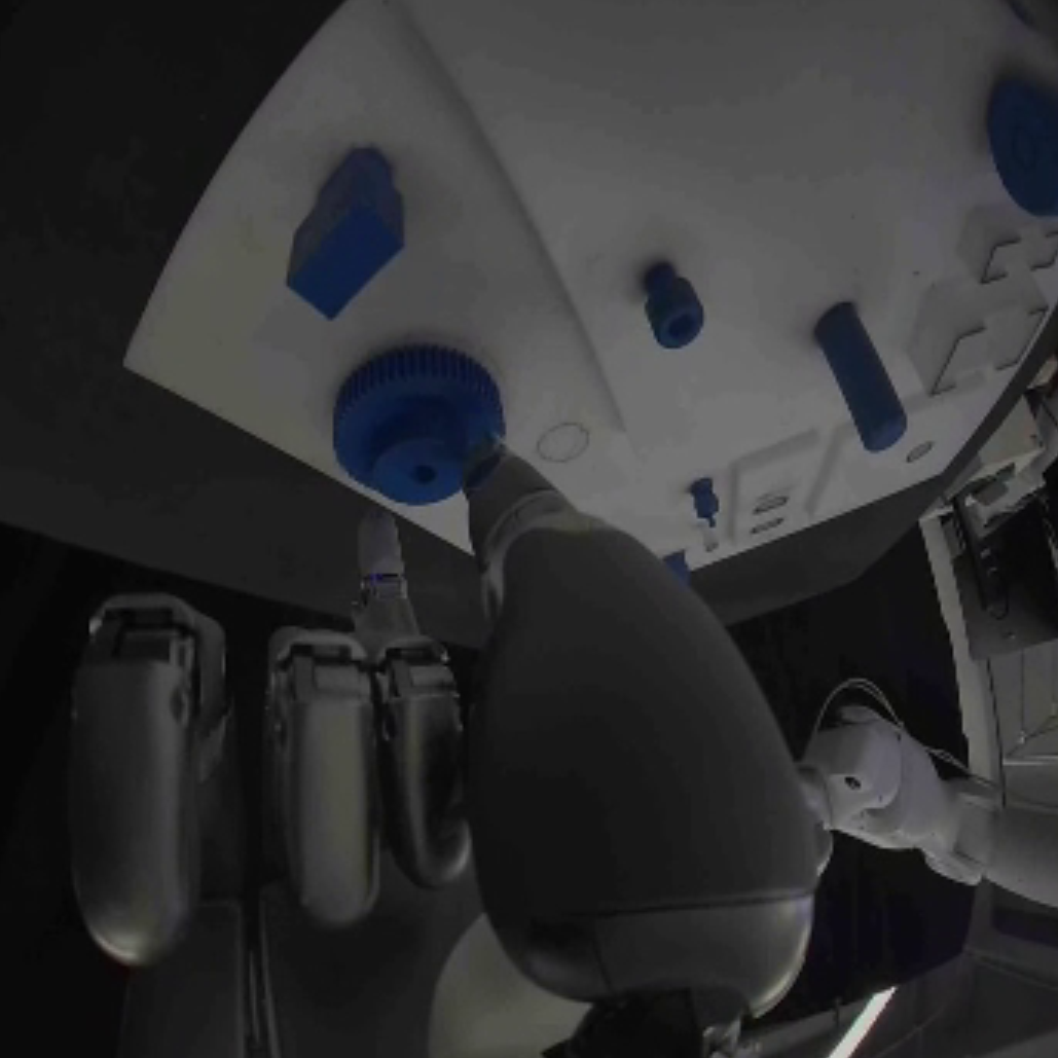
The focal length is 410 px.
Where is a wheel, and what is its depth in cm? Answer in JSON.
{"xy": [414, 421], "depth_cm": 12.2}
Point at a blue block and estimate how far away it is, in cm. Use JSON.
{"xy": [343, 229], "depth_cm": 6.0}
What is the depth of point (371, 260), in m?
0.07
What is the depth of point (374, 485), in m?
0.14
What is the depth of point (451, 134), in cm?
6.6
